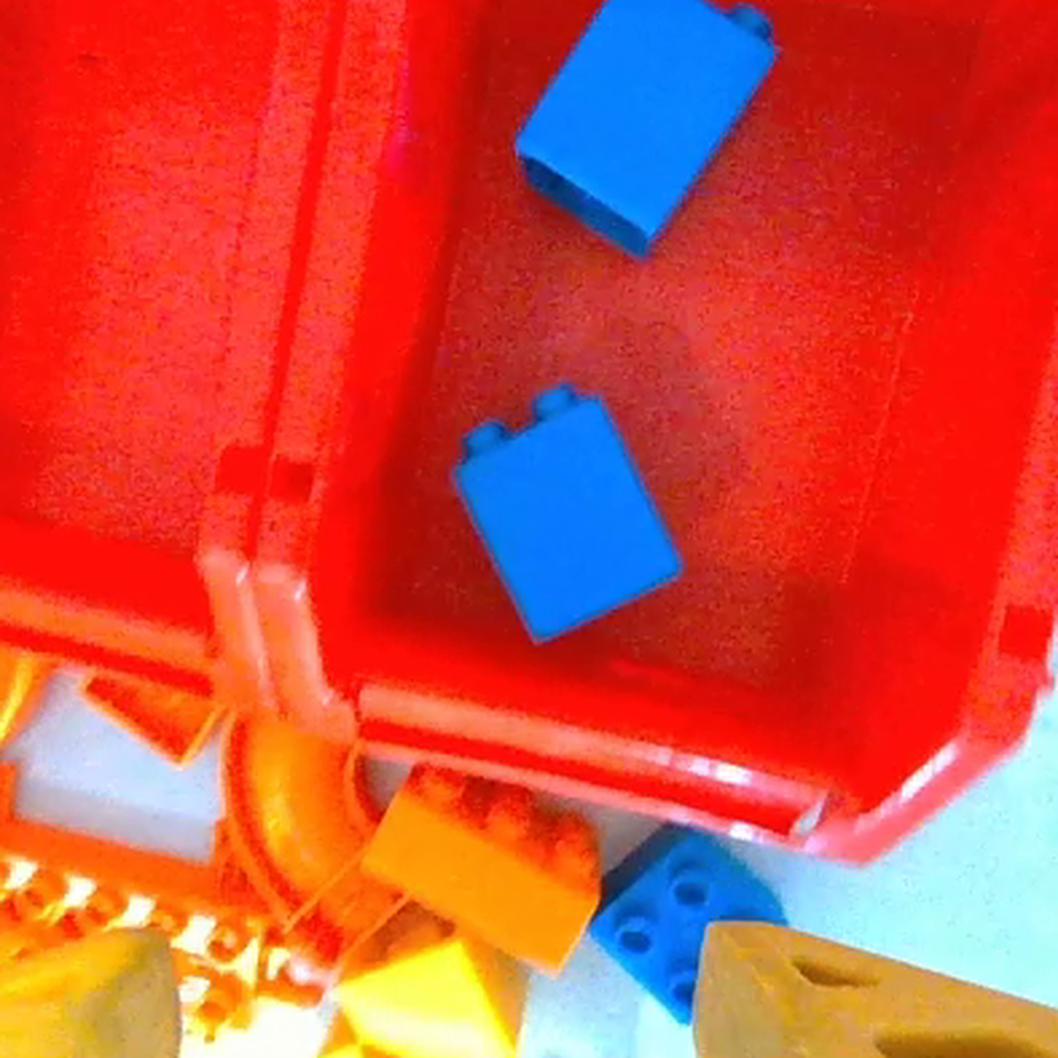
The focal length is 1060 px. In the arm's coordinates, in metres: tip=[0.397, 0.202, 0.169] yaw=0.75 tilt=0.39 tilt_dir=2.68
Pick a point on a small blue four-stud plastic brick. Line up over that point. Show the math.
Small blue four-stud plastic brick: pixel (664, 71)
Where the gripper would land: (514, 712)
Offset right in the image: about 0.028 m
Offset up in the image: about 0.118 m
Image right, in the arm's axes = (cos(yaw), sin(yaw)) = (cos(0.75), sin(0.75)) = (0.732, 0.682)
Image up, in the arm's axes = (-sin(yaw), cos(yaw)) = (-0.682, 0.732)
Move = offset right * image right + offset up * image up = 0.028 * (0.732, 0.682) + 0.118 * (-0.682, 0.732) = (-0.060, 0.105) m
Goal = tip + move = (0.397, 0.202) + (-0.060, 0.105) = (0.337, 0.307) m
Distance to move = sqrt((-0.060)^2 + 0.105^2) = 0.121 m
Already lined up (within 0.02 m)? 0.121 >= 0.02, so no
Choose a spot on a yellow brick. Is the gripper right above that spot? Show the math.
Yellow brick: pixel (433, 997)
Where the gripper would land: (514, 712)
Offset right in the image: about -0.018 m
Offset up in the image: about -0.066 m
Image right, in the arm's axes = (cos(yaw), sin(yaw)) = (cos(0.75), sin(0.75)) = (0.732, 0.682)
Image up, in the arm's axes = (-sin(yaw), cos(yaw)) = (-0.682, 0.732)
Move = offset right * image right + offset up * image up = -0.018 * (0.732, 0.682) + (-0.066) * (-0.682, 0.732) = (0.032, -0.061) m
Goal = tip + move = (0.397, 0.202) + (0.032, -0.061) = (0.429, 0.141) m
Distance to move = sqrt(0.032^2 + (-0.061)^2) = 0.069 m
Lined up (within 0.02 m)? 0.069 >= 0.02, so no
